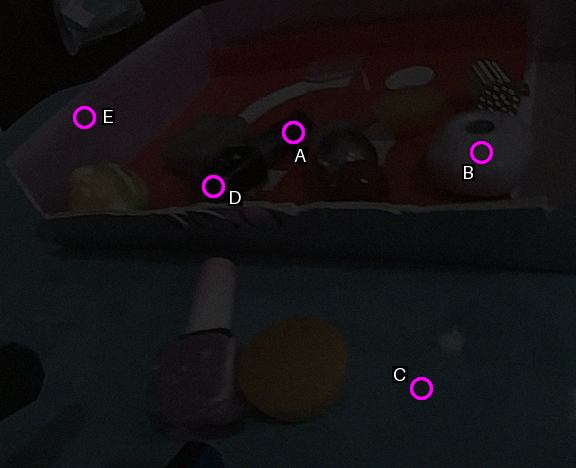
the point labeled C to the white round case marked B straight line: 10.2 cm
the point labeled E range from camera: 32.3 cm
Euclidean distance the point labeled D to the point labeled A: 6.0 cm
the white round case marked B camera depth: 19.8 cm
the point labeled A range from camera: 28.8 cm
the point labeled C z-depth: 15.5 cm
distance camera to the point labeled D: 25.8 cm
